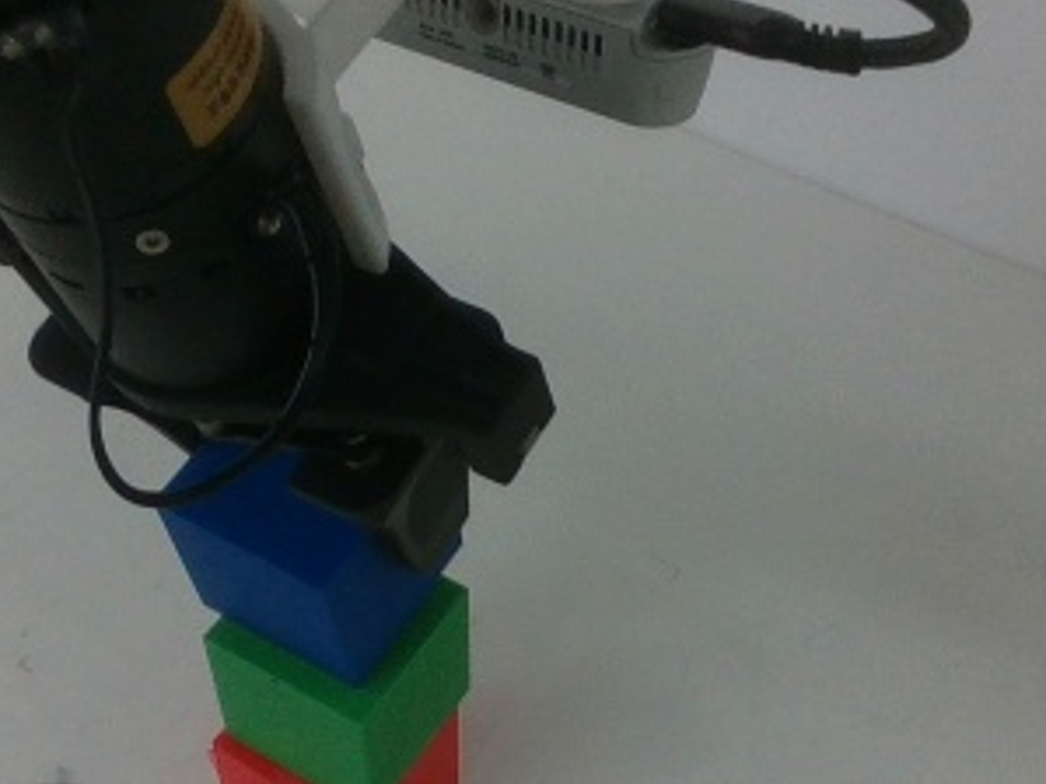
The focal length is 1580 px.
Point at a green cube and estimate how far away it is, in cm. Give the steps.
Location: (341, 733)
Edges: (229, 730), (466, 685)
Apparent span = √((466 - 229)² + (730 - 685)²) = 241 px
True span ≈ 6.6 cm
Depth = focal length × true span / apparent span = 1580 × 6.6 / 241 = 43.3 cm
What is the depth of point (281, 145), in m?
0.259
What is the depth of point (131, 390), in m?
0.295
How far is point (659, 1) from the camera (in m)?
0.301
